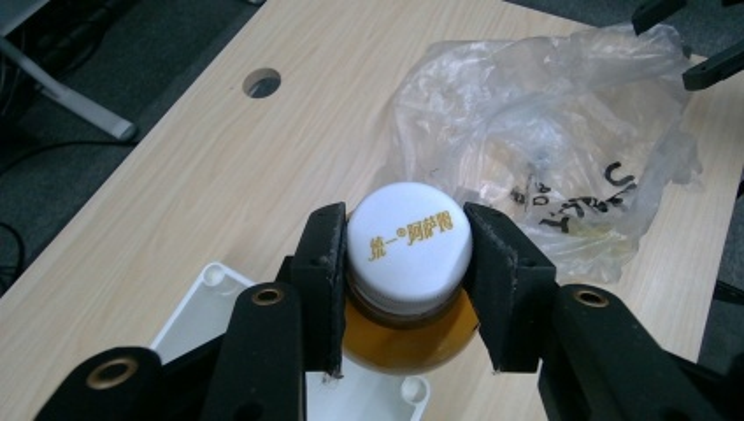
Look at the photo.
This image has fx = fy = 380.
* **the white cap at <409, 227> physical width:** 1.1 inches
